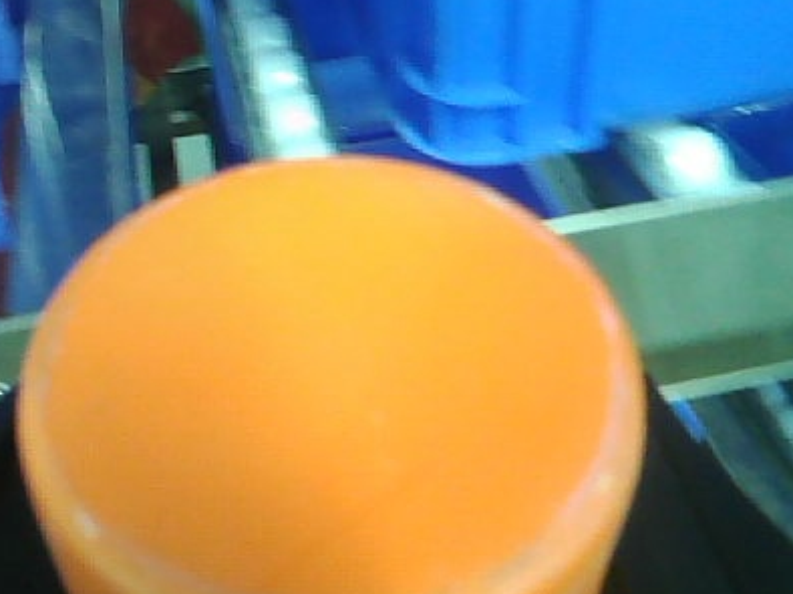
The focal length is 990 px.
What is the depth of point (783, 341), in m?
0.37
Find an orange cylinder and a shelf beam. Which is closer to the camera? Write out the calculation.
Orange cylinder: pixel (333, 385), depth: about 7.6 cm
Shelf beam: pixel (785, 242), depth: about 33.6 cm
Comparison: 7.6 < 33.6
Closer: orange cylinder
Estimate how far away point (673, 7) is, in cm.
34.9
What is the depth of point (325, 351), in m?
0.08
